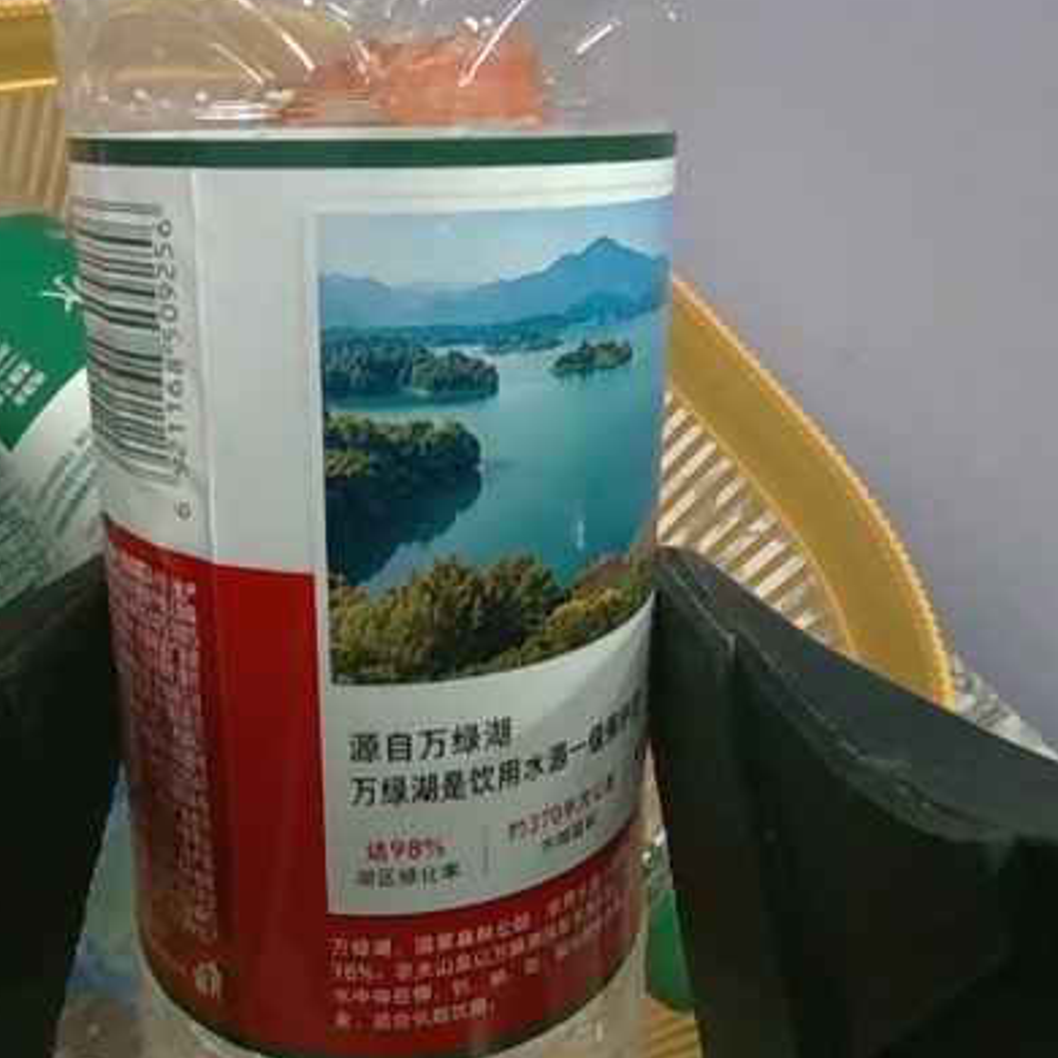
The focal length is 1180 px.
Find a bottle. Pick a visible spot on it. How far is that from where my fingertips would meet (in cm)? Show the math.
Where the fingertips would meet: pixel (387, 574), depth ≈ 14.9 cm
Bottle: pixel (343, 568), depth ≈ 10.1 cm
Forward = object depth - fingertip depth = 10.1 - 14.9 = -4.8 cm
Right of the fingertips ≈ -0.1 cm
Down from the fingertips ≈ -0.6 cm
Straight-line distance = sqrt(forward^2 + right^2 + down^2) = sqrt((-4.8)^2 + (-0.1)^2 + (-0.6)^2) = 4.8 cm
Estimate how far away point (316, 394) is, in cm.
9.8
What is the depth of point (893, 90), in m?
0.68
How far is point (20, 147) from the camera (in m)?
0.25
